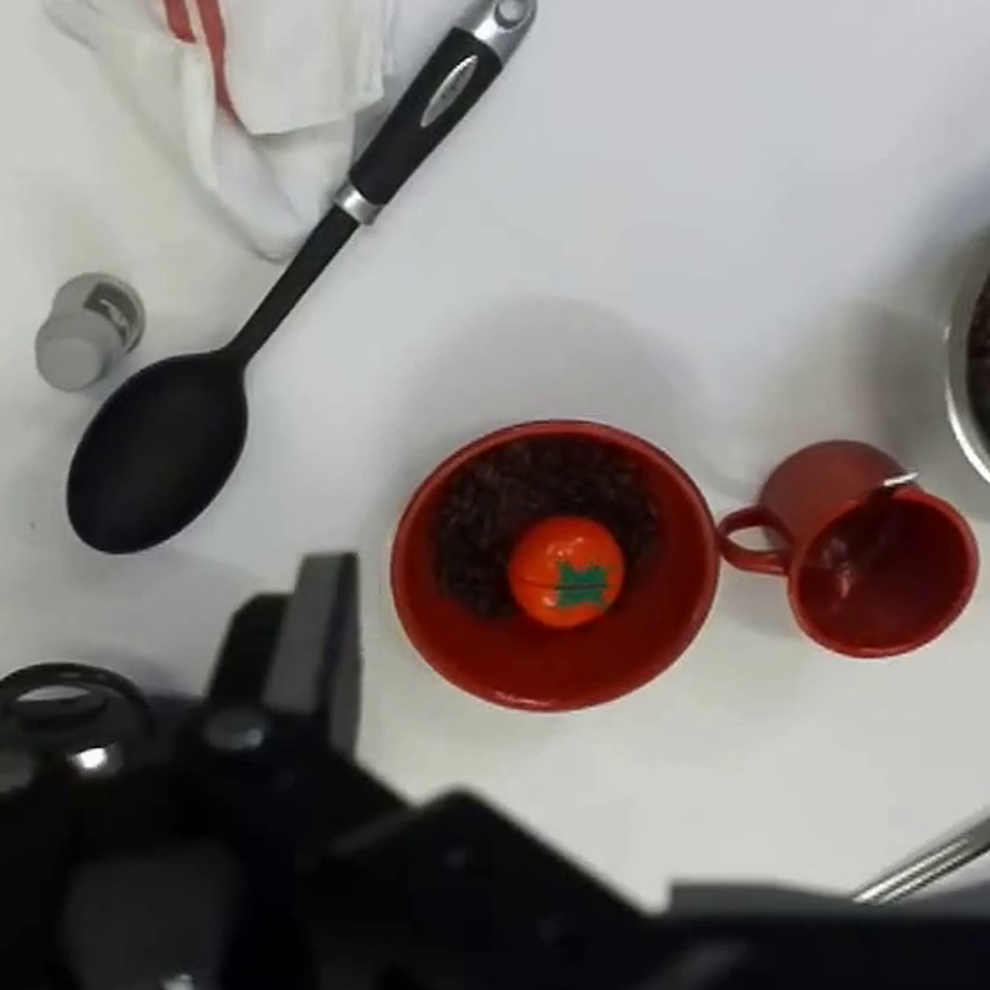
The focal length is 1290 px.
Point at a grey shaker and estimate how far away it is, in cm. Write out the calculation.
Location: (89, 330)
Edge pixels: (49, 314), (128, 353)
Apparent span = sqrt((128 - 49)^2 + (353 - 314)^2) = 88 px
Actual span ≈ 4.2 cm
Distance = focal length * actual span / apparent span = 1290 * 4.2 / 88 = 61.6 cm
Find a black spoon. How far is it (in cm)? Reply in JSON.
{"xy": [159, 456], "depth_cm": 64.2}
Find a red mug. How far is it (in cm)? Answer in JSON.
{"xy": [835, 491], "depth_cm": 65.0}
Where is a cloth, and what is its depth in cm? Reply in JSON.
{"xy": [290, 11], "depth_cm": 57.9}
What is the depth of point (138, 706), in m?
0.615
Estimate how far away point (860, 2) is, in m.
0.597
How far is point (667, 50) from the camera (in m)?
0.603
